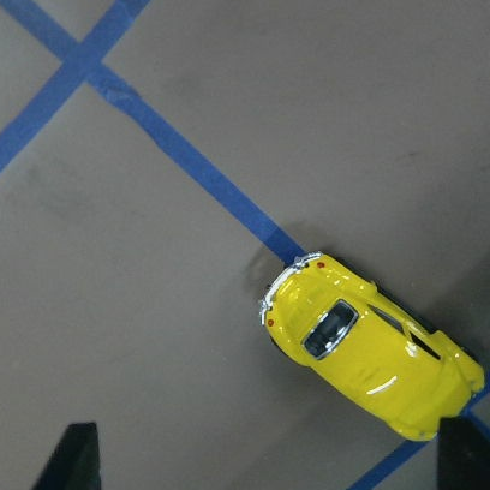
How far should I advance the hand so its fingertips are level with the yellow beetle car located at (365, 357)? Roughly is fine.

7 cm

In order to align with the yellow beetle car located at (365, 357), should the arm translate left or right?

right

